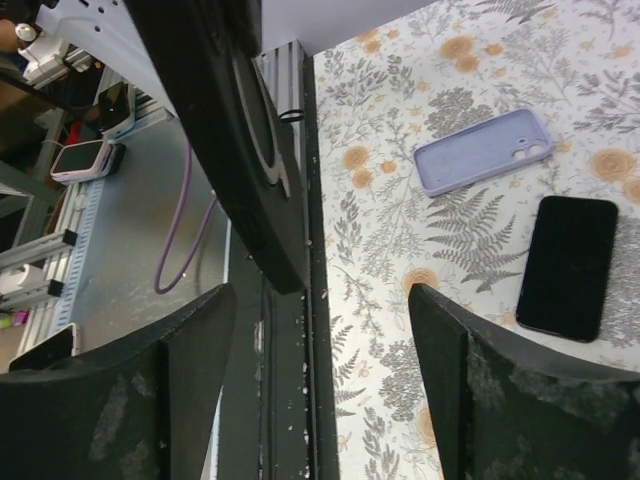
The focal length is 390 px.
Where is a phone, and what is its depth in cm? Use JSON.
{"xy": [563, 290], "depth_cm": 37.6}
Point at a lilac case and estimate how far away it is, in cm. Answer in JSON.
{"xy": [512, 140], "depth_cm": 46.6}
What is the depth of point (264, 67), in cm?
74.9
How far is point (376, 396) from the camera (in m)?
0.417
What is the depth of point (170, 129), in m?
0.796
